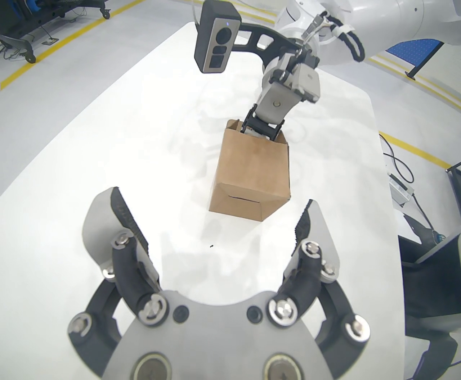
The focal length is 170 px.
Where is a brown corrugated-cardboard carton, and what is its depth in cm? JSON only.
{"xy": [252, 178], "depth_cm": 18.7}
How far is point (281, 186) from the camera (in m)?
0.189
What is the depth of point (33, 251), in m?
0.180
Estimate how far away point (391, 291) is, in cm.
23.6
